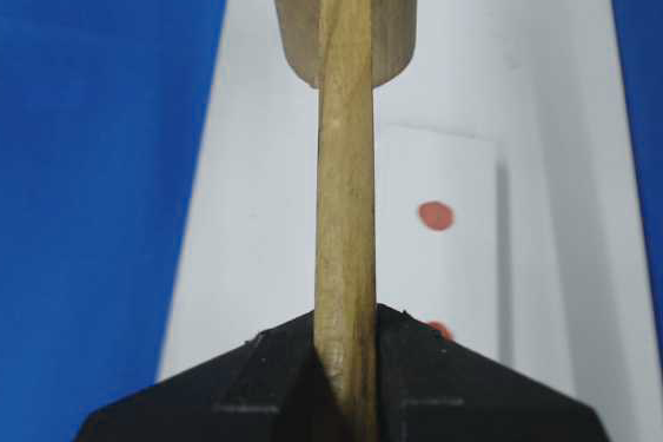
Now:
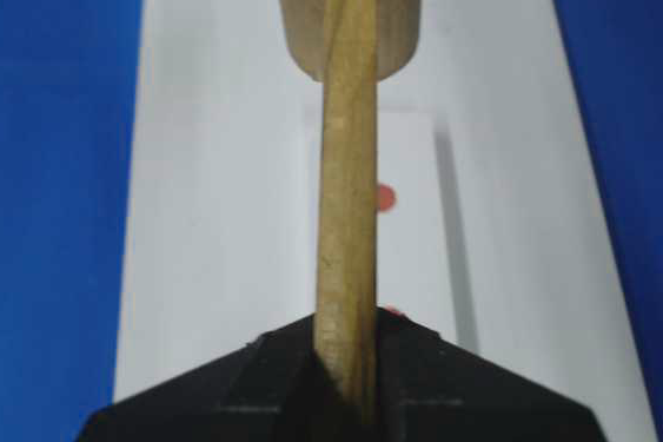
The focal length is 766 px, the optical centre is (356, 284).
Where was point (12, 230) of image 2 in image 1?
[73, 205]
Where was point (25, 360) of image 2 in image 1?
[75, 335]
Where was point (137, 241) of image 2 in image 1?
[195, 230]
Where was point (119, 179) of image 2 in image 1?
[182, 168]
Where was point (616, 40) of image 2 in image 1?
out of view
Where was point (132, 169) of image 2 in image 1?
[196, 159]
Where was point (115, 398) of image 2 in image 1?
hidden
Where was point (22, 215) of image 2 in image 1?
[84, 191]
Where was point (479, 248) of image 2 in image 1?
[527, 277]
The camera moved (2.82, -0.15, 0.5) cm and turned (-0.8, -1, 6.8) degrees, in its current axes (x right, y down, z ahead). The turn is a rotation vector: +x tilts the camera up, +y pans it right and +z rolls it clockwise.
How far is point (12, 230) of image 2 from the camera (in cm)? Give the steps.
In image 1: (73, 205)
Lens distortion: small
Corrected for the turn = (73, 205) rotated by (0.8, 1, -6.8) degrees = (80, 228)
Disparity in x = 80 - 12 = 68 px
Pixels from centre = 80 - 356 = -276 px
Depth = (focal length * move right - pixels from centre * move ahead) / disparity = (766 * 2.82 - (-276) * 0.5) / 68 = (2160.12 - (-138)) / 68 = 2298.12 / 68 = 33.8 cm
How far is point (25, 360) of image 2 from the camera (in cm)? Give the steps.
In image 1: (75, 335)
Lens distortion: small
Corrected for the turn = (75, 335) rotated by (0.8, 1, -6.8) degrees = (98, 356)
Disparity in x = 98 - 25 = 73 px
Pixels from centre = 98 - 356 = -258 px
Depth = (focal length * move right - pixels from centre * move ahead) / disparity = (766 * 2.82 - (-258) * 0.5) / 73 = (2160.12 - (-129)) / 73 = 2289.12 / 73 = 31.4 cm
